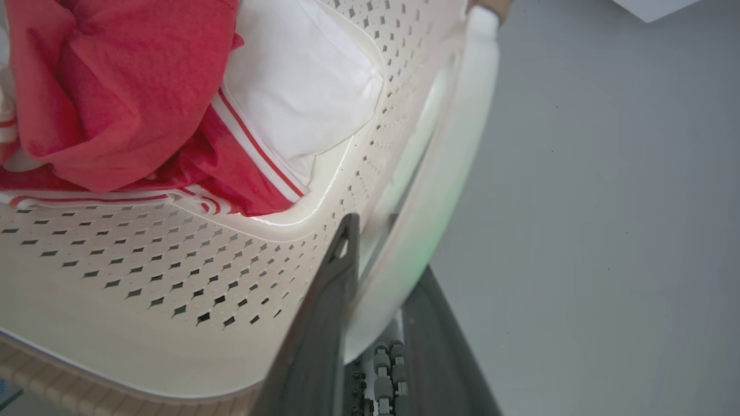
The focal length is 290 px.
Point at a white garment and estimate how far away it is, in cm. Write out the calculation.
Pixel: (302, 85)
Edge pixels: (234, 133), (342, 29)
Size in the image = √((342 - 234)² + (133 - 29)²) = 150 px
Physical size ≈ 12.3 cm
Distance from the camera = focal length × physical size / size in the image = 290 × 12.3 / 150 = 23.8 cm
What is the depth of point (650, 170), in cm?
38.3
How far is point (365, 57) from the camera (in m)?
0.234
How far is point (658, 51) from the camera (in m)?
0.362
